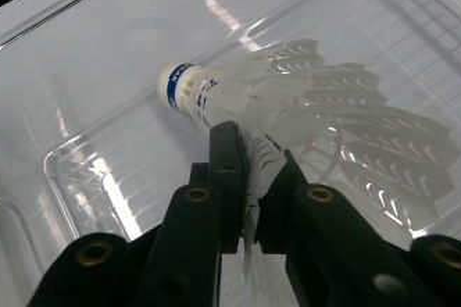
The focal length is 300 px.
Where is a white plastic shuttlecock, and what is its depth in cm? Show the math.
Pixel: (392, 177)
Opposite edges: (157, 90), (451, 162)
Apparent size = sqrt((451 - 157)^2 + (162 - 90)^2) = 303 px
Actual size: about 15.1 cm
Depth = focal length * actual size / apparent size = 300 * 15.1 / 303 = 15.0 cm
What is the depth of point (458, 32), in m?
0.170
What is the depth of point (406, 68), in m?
0.167
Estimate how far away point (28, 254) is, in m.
0.166
